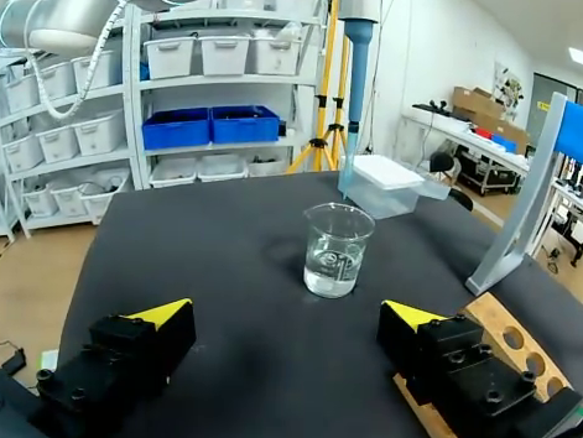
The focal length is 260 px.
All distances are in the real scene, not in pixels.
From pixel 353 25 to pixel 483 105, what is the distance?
3.488 metres

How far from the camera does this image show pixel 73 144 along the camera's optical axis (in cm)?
122.0

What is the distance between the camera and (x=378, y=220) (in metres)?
0.407

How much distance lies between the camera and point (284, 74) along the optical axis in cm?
141.8

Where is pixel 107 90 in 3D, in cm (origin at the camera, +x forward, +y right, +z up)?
(110.1, -107.3, 73.8)

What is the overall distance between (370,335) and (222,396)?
14.6 cm

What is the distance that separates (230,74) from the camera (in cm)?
130.2

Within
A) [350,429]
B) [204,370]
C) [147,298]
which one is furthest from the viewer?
[147,298]

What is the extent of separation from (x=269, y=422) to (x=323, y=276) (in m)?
0.147

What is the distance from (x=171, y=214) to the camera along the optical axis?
0.385 metres

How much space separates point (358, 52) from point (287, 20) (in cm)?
154.9

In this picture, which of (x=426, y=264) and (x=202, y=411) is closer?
(x=202, y=411)

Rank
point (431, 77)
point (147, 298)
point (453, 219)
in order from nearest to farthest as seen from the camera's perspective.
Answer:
point (147, 298) → point (453, 219) → point (431, 77)

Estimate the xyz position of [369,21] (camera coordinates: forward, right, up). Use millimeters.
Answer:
(135, 54, 135)

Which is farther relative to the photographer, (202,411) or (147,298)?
(147,298)

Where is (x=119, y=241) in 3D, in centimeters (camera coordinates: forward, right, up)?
(31.2, -24.4, -3.4)

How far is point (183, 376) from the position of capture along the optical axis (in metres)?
0.174

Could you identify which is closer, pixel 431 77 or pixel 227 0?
pixel 227 0

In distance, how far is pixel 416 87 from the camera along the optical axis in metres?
2.380

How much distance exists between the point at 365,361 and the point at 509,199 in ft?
12.249

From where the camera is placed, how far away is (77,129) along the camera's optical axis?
1144 mm

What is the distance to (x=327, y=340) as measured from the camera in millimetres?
221

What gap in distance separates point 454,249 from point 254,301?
30.7cm
